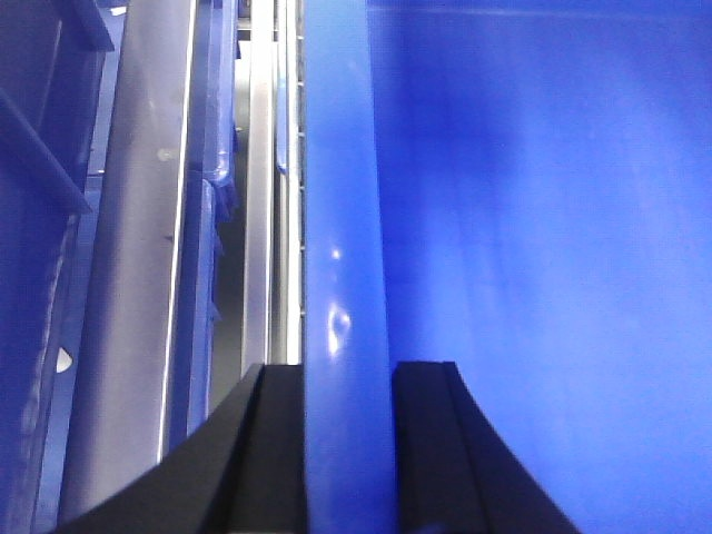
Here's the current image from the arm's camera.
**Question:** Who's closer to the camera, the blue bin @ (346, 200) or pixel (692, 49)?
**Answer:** the blue bin @ (346, 200)

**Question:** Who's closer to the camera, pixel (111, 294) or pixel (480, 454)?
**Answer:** pixel (480, 454)

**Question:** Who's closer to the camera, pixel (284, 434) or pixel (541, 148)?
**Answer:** pixel (284, 434)

